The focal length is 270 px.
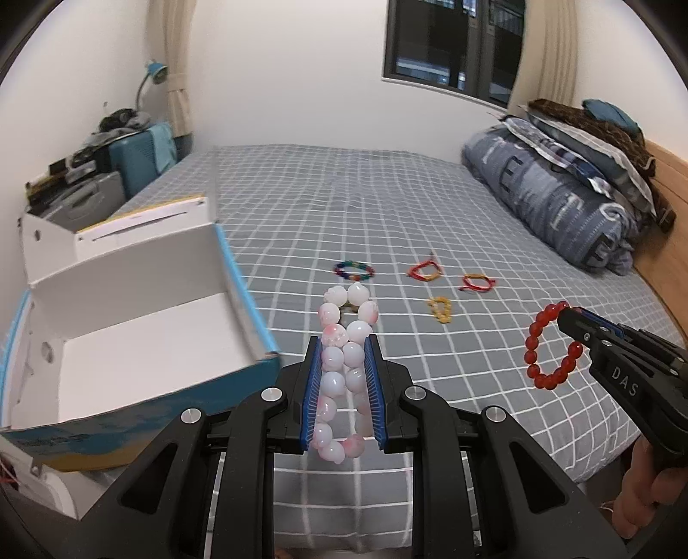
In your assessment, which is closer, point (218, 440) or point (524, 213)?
point (218, 440)

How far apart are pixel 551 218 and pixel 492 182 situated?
38.5 cm

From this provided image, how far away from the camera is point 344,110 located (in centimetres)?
105.5

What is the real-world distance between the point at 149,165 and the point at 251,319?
1117 mm

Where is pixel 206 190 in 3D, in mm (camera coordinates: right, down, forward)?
(-471, -320, 794)

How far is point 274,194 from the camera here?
77.8 centimetres

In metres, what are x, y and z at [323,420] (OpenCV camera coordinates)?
(-0.008, 0.062, 0.107)

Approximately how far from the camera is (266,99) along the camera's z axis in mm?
1004

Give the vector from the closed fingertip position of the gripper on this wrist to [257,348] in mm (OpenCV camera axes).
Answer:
(-79, 27, 104)

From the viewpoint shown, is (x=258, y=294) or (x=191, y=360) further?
(x=258, y=294)

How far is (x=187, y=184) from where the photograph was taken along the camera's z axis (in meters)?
0.83

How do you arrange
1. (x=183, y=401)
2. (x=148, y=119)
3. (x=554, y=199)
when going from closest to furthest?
1. (x=183, y=401)
2. (x=554, y=199)
3. (x=148, y=119)

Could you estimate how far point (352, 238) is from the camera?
573 millimetres

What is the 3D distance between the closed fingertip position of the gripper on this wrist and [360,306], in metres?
0.03

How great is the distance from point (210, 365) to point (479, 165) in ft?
4.14

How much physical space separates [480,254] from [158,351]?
0.67 meters

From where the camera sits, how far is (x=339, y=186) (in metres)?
0.88

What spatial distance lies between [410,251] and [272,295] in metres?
0.31

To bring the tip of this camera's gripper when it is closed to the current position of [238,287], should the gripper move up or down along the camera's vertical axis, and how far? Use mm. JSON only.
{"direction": "up", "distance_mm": 30}

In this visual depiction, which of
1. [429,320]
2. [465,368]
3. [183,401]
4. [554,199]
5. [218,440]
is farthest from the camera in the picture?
[554,199]

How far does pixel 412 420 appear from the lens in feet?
0.22

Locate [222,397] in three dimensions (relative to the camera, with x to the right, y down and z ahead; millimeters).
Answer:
(-91, 87, 172)

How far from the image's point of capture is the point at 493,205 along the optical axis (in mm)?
919

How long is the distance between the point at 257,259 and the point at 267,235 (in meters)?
0.10

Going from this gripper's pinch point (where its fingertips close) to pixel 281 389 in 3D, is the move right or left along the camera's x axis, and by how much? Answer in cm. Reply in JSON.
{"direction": "left", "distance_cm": 1.9}

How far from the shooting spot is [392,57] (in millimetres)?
909
